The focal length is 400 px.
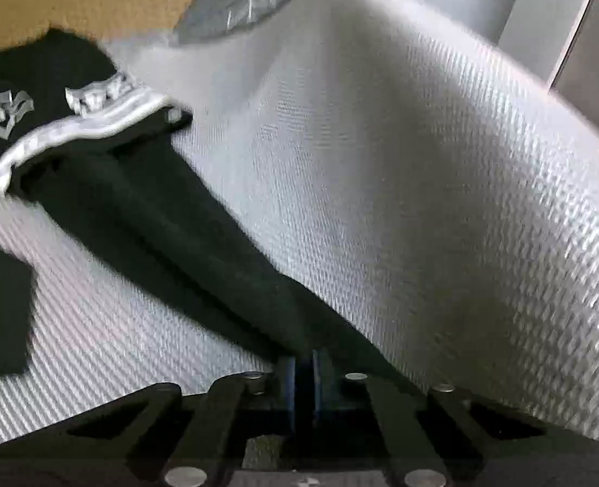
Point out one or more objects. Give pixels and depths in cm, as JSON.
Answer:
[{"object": "sleeve", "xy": [174, 239], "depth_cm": 24.0}]

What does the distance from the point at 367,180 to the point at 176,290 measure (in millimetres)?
134

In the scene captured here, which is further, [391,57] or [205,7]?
[205,7]

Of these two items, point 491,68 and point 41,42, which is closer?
point 491,68

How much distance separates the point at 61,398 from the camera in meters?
0.178

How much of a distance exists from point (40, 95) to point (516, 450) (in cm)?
51.3

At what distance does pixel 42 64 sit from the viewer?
41.6 cm

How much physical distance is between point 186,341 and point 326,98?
216 mm

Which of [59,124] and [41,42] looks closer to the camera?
[59,124]

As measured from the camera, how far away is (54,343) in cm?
19.9

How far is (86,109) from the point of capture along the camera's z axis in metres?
0.368

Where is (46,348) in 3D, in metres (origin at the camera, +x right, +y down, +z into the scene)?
(-0.146, 0.058, 0.195)

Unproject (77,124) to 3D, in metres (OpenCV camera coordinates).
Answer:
(-0.214, -0.118, 0.342)

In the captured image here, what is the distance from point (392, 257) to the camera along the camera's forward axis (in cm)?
21.7

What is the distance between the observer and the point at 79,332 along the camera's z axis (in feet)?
0.683

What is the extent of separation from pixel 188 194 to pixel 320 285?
0.395 feet

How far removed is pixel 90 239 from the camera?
254 millimetres

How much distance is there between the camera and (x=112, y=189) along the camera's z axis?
10.56 inches
